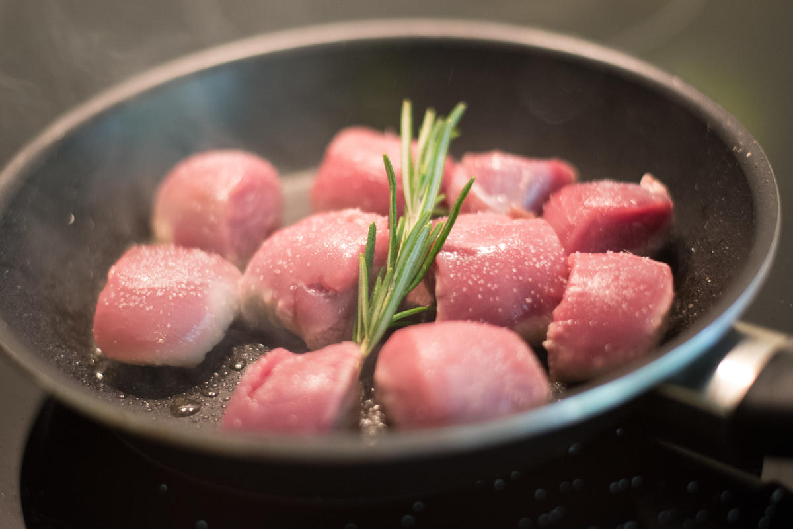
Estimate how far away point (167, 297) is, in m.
0.370
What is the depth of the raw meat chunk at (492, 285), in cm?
36.0
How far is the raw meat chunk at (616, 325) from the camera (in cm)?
34.9
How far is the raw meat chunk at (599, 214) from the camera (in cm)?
38.1
